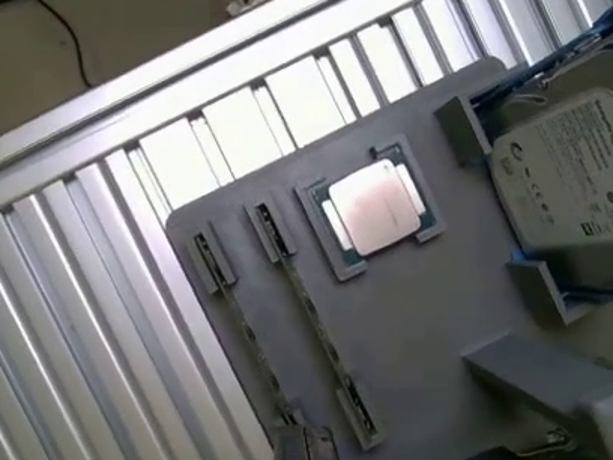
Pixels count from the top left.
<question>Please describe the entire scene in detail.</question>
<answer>A dark gray board with raised holders rests on a ridged, silvery metal surface. The holders contain a square processor, two thin memory modules and, at the right edge, a hard drive. Part of a gripper is visible along the lower edge, and a dark cable lies in the upper left corner.</answer>
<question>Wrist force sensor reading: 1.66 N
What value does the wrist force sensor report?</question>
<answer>1.66 N</answer>
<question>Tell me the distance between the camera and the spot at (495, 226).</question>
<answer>0.339 m.</answer>
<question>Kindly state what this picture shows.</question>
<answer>The picture shows computer components held in a gray fixture on a slatted metal surface.</answer>
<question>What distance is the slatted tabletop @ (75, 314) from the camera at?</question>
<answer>0.326 m.</answer>
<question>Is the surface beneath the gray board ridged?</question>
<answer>Yes, the surface beneath the board is ridged.</answer>
